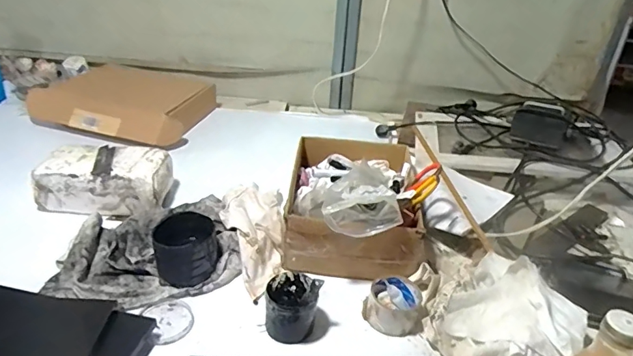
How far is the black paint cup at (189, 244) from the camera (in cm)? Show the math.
Opposite edges: (185, 211), (185, 288)
True size: about 13.3 cm
Size in pixels = 288 - 211 = 77 px
Focal length: about 470 px
Distance = focal length * true size / size in pixels = 470 * 13.3 / 77 = 81.2 cm
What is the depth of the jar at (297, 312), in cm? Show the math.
Opposite edges: (294, 272), (294, 344)
True size: about 11.2 cm
Size in pixels = 344 - 272 = 72 px
Distance = focal length * true size / size in pixels = 470 * 11.2 / 72 = 73.1 cm
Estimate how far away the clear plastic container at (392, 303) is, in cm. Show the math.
Opposite edges: (392, 276), (392, 336)
True size: about 10.0 cm
Size in pixels = 336 - 276 = 60 px
Distance = focal length * true size / size in pixels = 470 * 10.0 / 60 = 78.3 cm
